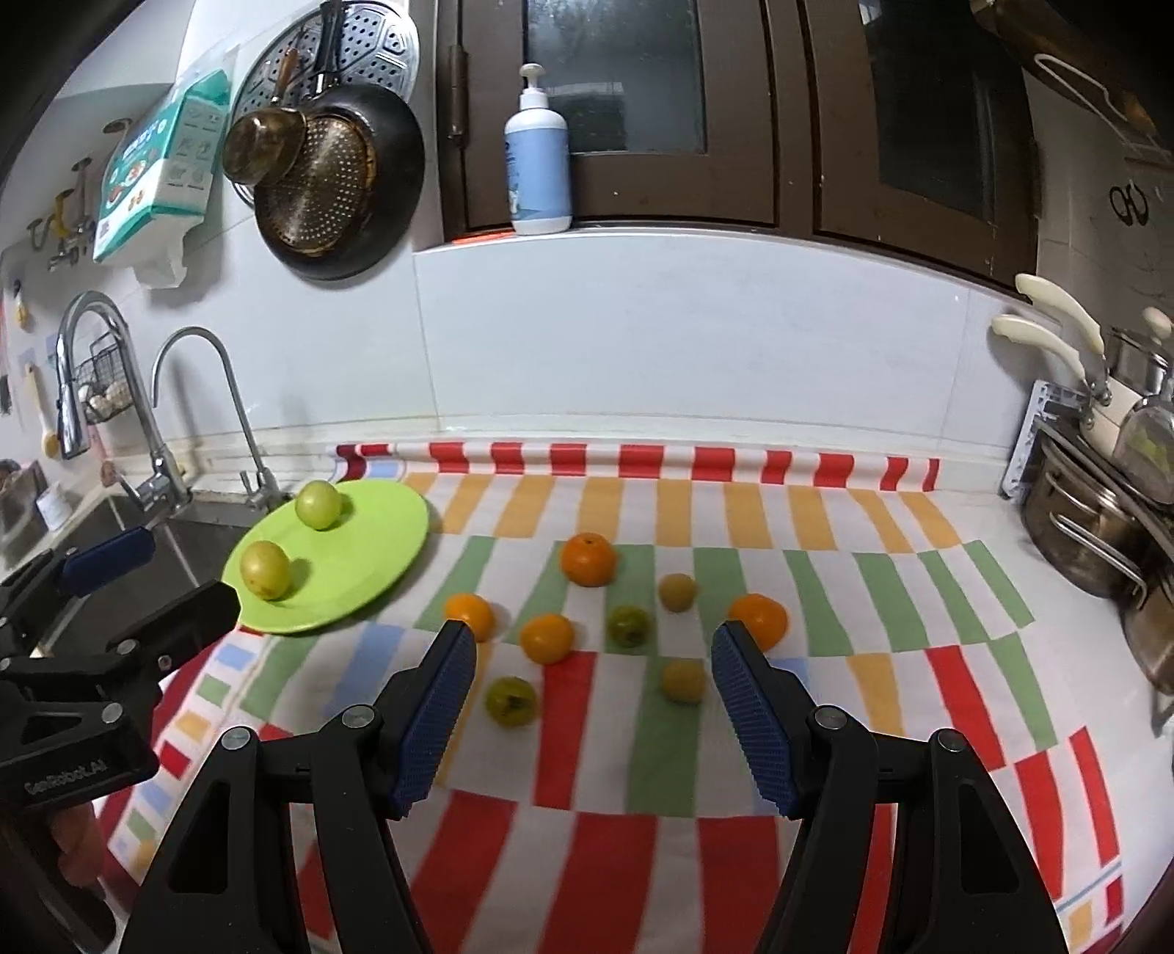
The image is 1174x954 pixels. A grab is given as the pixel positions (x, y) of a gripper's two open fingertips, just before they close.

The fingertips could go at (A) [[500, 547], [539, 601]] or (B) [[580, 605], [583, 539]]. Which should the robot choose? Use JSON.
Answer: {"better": "B", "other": "misses"}

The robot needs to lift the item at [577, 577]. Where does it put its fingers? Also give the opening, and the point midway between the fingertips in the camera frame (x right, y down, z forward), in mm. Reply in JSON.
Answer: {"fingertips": [[536, 572], [638, 566]], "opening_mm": 79, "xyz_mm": [-4, 49, 344]}

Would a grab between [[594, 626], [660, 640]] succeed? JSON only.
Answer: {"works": true}

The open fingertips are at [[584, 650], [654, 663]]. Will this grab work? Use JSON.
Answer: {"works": false, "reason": "slips"}

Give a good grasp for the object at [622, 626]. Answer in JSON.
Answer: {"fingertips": [[591, 633], [663, 635]]}

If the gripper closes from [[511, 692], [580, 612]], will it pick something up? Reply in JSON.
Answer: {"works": false, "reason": "blocked"}

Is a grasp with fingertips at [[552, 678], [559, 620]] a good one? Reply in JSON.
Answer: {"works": true}

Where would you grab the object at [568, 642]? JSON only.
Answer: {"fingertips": [[490, 647], [608, 651]]}

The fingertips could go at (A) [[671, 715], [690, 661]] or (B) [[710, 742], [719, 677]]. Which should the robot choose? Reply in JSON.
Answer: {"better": "A", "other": "slips"}

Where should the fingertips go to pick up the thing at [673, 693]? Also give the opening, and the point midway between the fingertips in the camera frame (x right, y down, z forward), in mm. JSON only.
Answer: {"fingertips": [[677, 732], [690, 649]], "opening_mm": 62, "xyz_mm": [55, 111, 254]}

